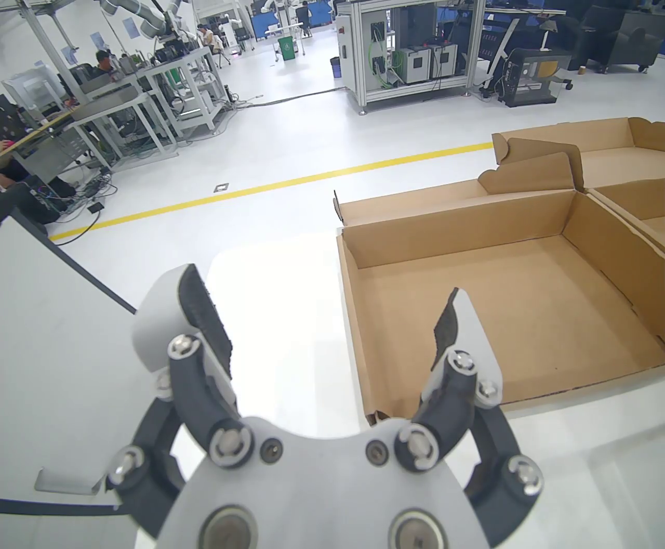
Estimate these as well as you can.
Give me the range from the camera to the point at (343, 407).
about 253 mm
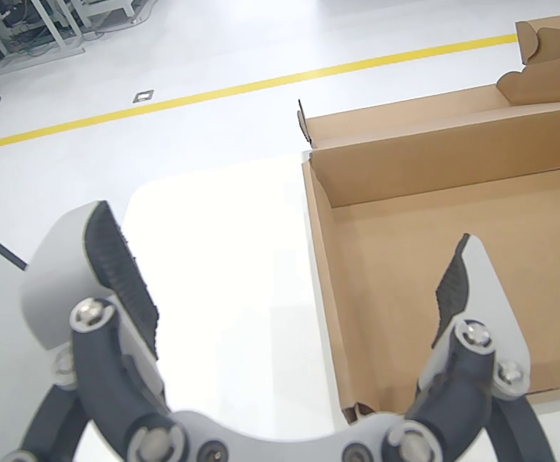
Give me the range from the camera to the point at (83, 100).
about 2310 mm
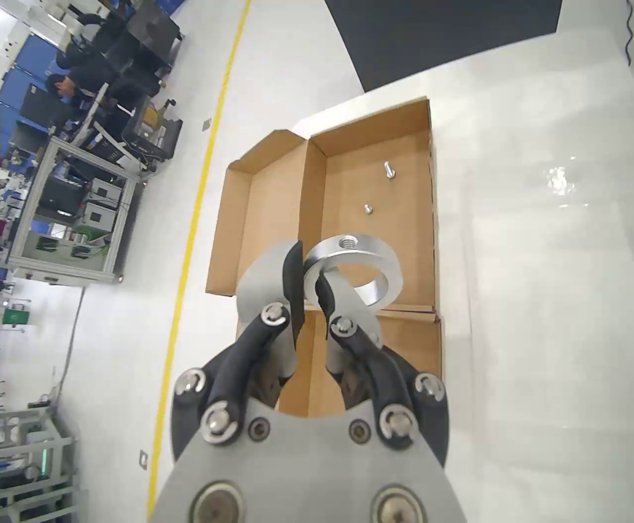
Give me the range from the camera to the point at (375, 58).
about 939 mm
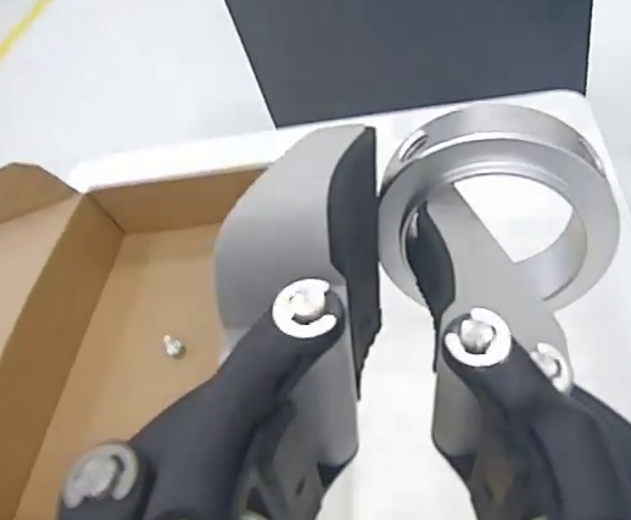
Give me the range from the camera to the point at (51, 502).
about 468 mm
